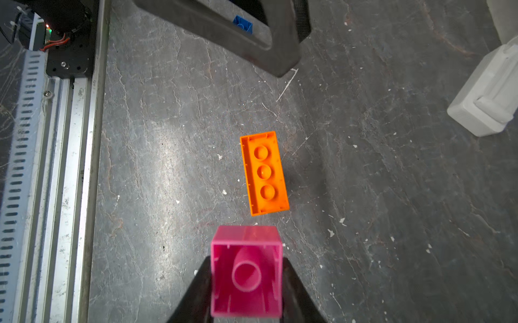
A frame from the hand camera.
What does the orange brick seen at 259,147 measure lengthwise? In cm, please. Roughly is fine. Answer in JSON.

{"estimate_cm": 6}

How wide must the gripper open to fit around the orange brick seen at 259,147? In cm, please. Roughly is fine. Answer in JSON.

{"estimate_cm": 3}

the small square magenta plastic brick seen at 245,248 vs the orange brick seen at 259,147, which is further away
Answer in JSON.

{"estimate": "orange brick"}

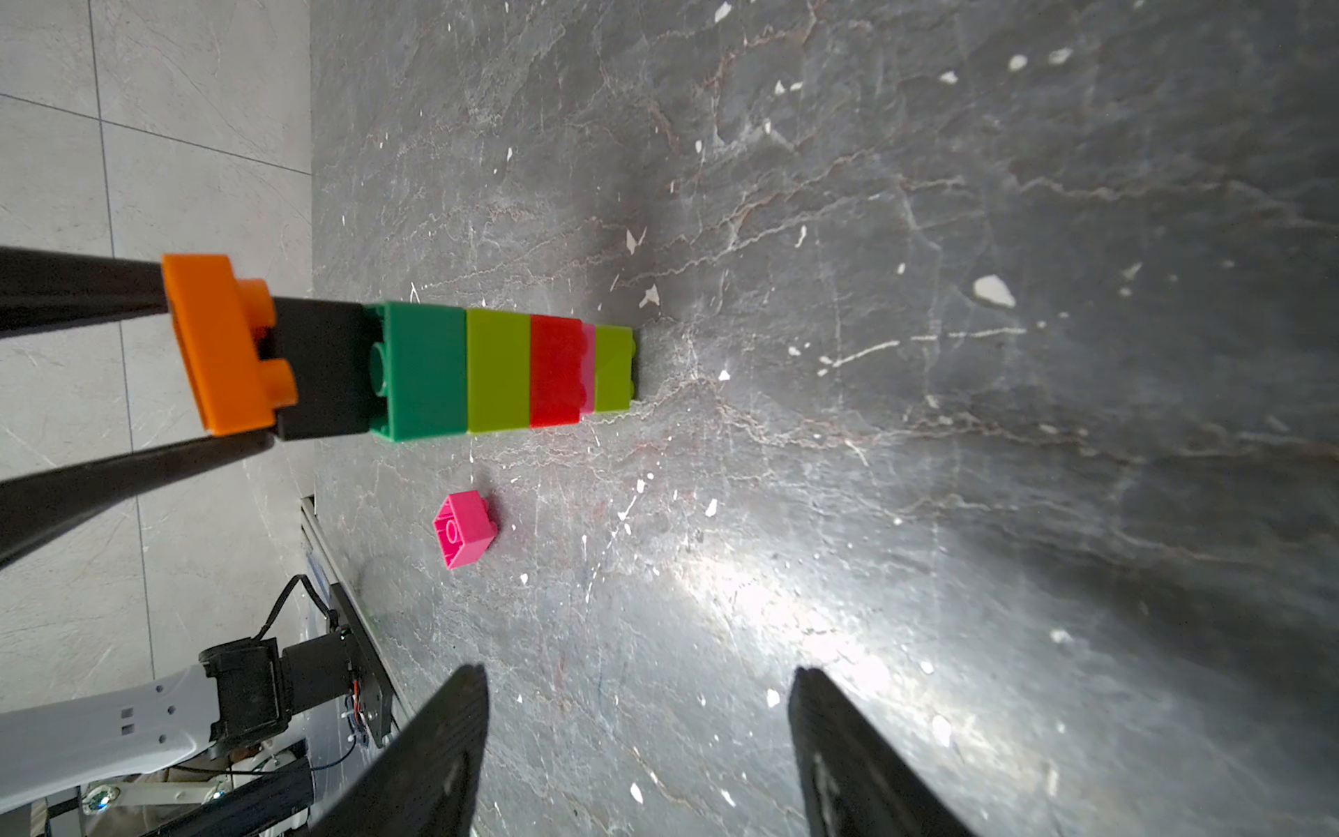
How wide must the gripper open to fit around the green block seen at 499,329? In cm, please. Roughly is fine. Answer in JSON.

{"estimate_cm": 2}

the small square magenta plastic brick seen at 462,524 vs the green block seen at 499,329, which is further away
Answer in JSON.

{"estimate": "small square magenta plastic brick"}

